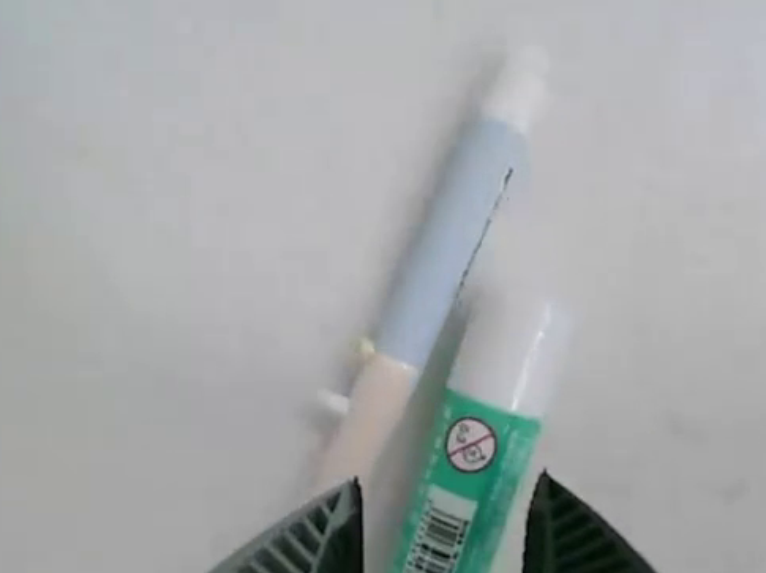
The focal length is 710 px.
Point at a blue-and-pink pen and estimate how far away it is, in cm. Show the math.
Pixel: (488, 153)
Edges: (407, 259), (460, 286)
Size in the image = √((460 - 407)² + (286 - 259)²) = 59 px
Actual size ≈ 1.2 cm
Distance from the camera = focal length × actual size / size in the image = 710 × 1.2 / 59 = 14.4 cm
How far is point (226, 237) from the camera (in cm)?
14.8
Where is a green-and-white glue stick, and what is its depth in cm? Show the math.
Pixel: (512, 349)
Edges: (426, 455), (516, 485)
Size in the image = √((516 - 426)² + (485 - 455)²) = 95 px
Actual size ≈ 1.8 cm
Distance from the camera = focal length × actual size / size in the image = 710 × 1.8 / 95 = 13.5 cm
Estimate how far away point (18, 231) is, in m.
0.151
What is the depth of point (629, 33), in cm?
14.1
